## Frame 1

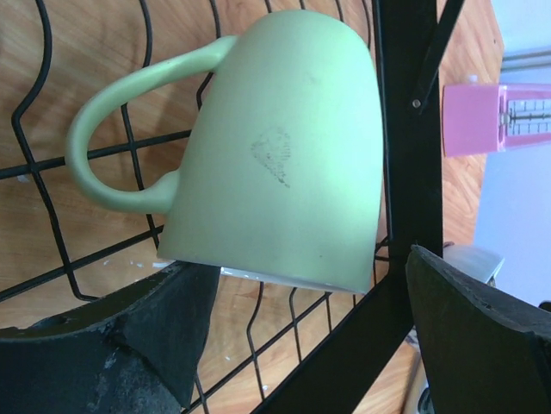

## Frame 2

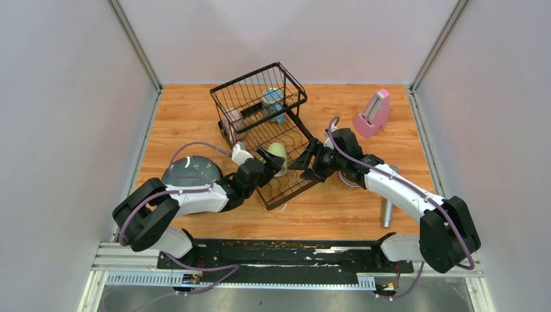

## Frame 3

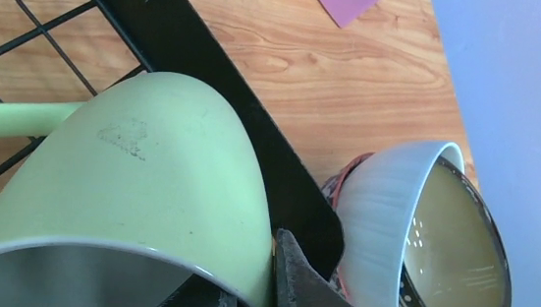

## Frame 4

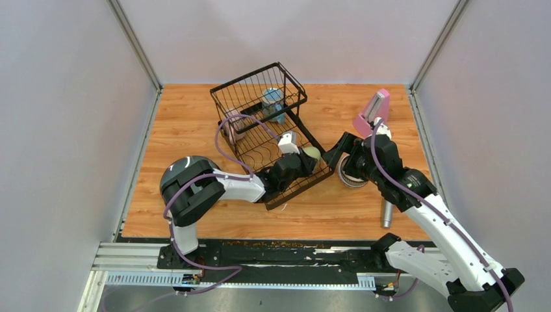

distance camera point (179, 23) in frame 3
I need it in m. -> 0.188
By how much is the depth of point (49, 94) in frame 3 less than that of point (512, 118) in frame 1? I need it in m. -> 0.219
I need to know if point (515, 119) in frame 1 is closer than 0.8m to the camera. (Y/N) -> Y
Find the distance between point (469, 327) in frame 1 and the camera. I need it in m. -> 0.086
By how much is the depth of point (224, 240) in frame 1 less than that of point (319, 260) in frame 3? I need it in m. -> 0.098
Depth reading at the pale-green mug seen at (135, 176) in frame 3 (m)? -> 0.097
